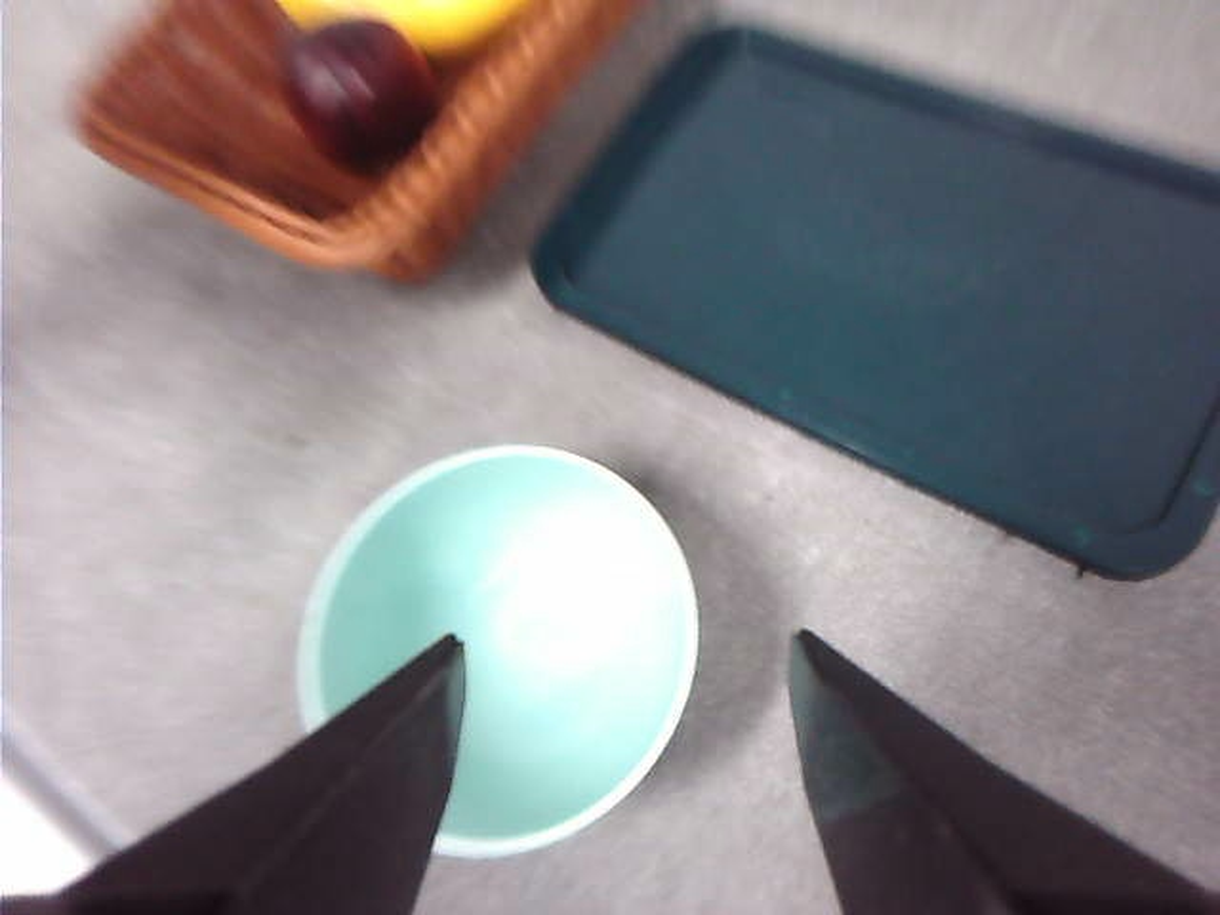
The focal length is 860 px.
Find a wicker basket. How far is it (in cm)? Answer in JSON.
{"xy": [424, 206], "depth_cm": 32.1}
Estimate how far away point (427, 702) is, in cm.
10.2
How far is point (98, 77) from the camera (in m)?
0.382
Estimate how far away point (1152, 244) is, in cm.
31.7
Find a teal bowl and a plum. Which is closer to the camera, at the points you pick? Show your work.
Teal bowl: at (502, 637), depth ≈ 30.8 cm
Plum: at (357, 86), depth ≈ 35.4 cm
Compare the depths: 30.8 < 35.4
Closer: teal bowl
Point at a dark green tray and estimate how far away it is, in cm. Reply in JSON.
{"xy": [896, 284], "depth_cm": 33.2}
